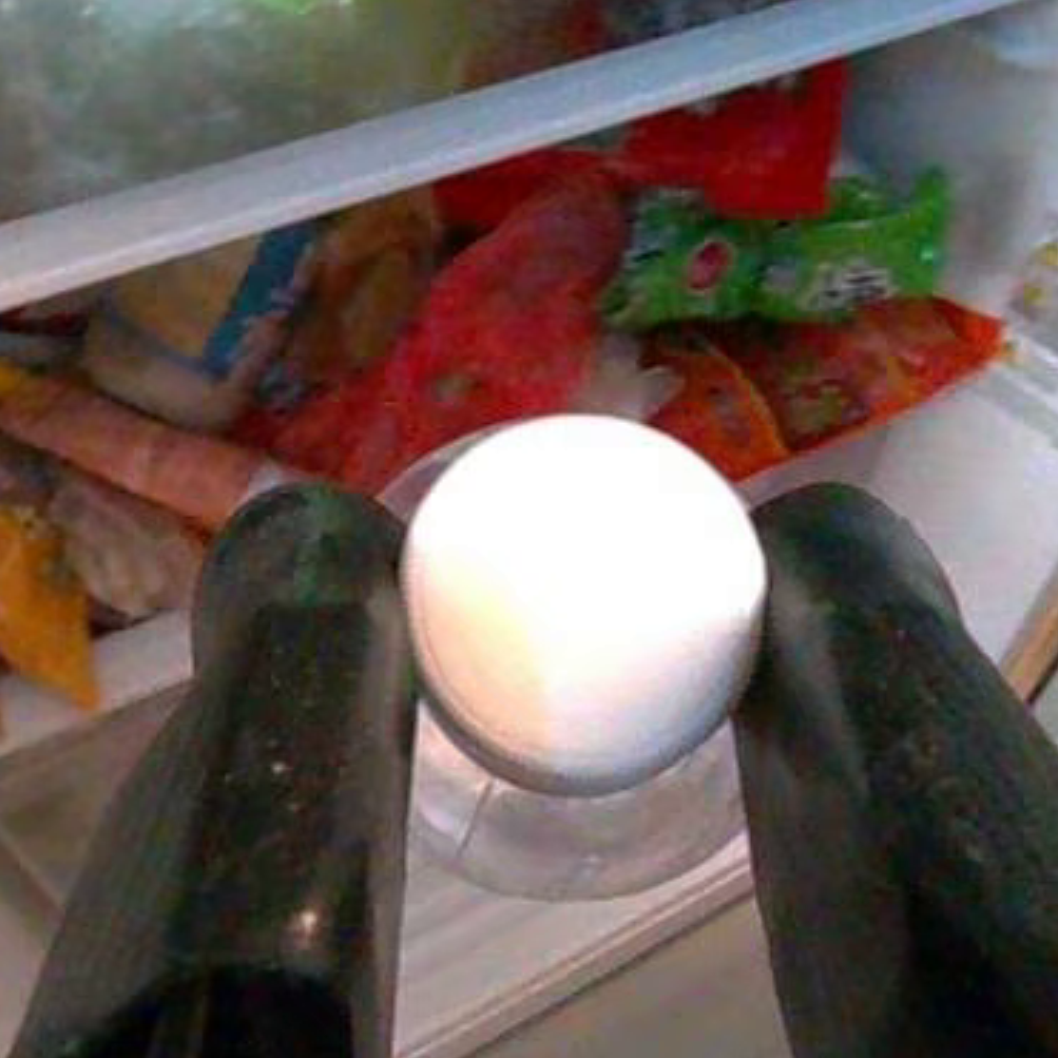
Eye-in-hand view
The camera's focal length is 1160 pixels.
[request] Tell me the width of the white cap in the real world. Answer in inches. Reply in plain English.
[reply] To grasp the white cap, the gripper must open about 1.0 inches.
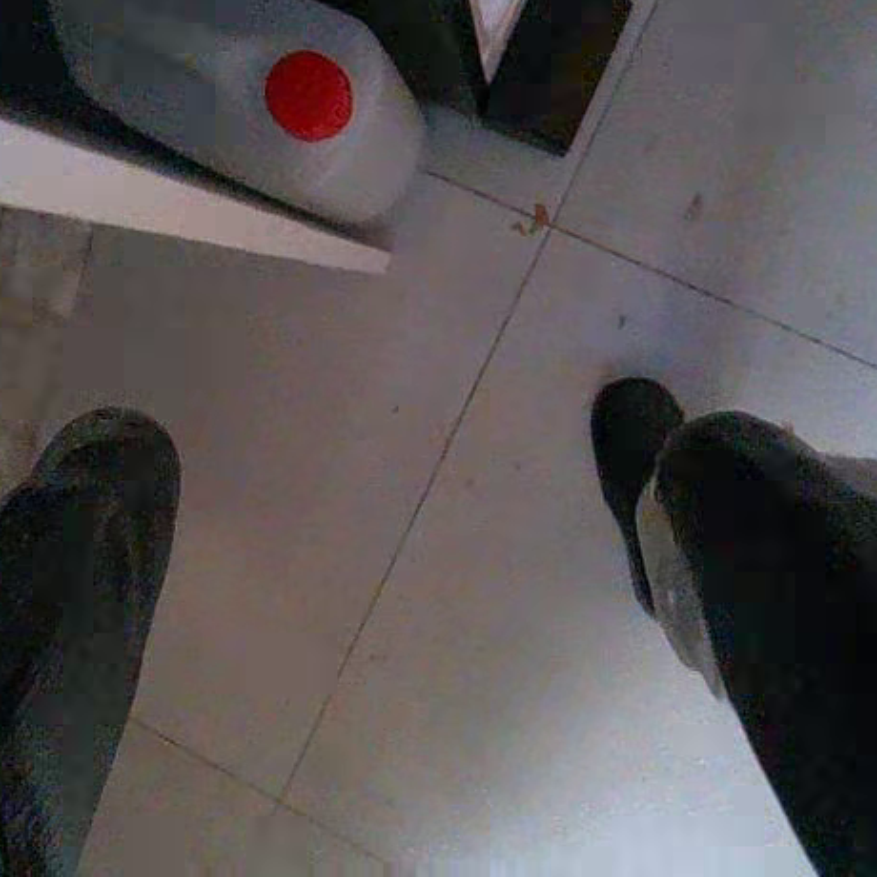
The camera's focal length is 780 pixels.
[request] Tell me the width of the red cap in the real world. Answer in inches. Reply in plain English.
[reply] To grasp the red cap, the gripper must open about 1.7 inches.
